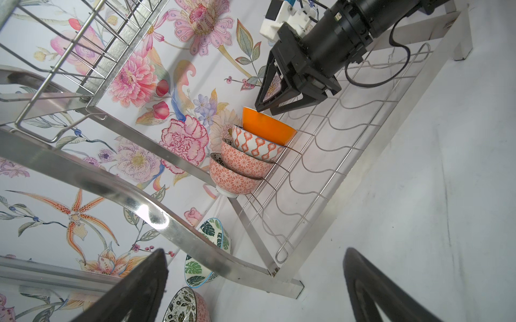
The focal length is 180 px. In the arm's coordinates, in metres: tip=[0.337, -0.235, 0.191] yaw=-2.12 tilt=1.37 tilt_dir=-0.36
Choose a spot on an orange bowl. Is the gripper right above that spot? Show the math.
Orange bowl: pixel (260, 124)
Going straight down, the gripper lands at: (376, 309)
Offset right in the image ≈ -0.041 m
Offset up in the image ≈ 0.227 m
Image right, in the arm's axes = (cos(yaw), sin(yaw)) = (cos(-2.12), sin(-2.12)) = (-0.522, -0.853)
Image up, in the arm's axes = (-sin(yaw), cos(yaw)) = (0.853, -0.522)
Move = offset right × image right + offset up × image up = -0.041 × (-0.522, -0.853) + 0.227 × (0.853, -0.522) = (0.215, -0.084) m
New position = tip + move = (0.337, -0.235) + (0.215, -0.084) = (0.552, -0.319) m
Distance to move = √(0.215² + (-0.084)²) = 0.231 m
Lined up (within 0.02 m)? 0.231 ≥ 0.02, so no
